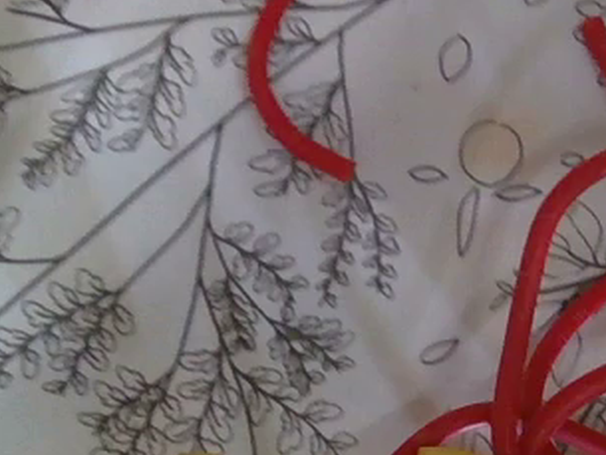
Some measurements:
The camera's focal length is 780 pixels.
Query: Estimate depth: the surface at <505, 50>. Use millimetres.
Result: 106 mm.
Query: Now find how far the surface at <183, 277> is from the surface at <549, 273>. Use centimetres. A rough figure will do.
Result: 5 cm.
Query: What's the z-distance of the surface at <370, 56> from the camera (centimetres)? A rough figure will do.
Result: 10 cm.
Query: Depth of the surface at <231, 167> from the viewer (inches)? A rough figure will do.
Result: 4 in.
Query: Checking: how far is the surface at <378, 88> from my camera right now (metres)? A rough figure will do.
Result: 0.10 m.
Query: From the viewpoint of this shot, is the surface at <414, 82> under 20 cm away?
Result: Yes.
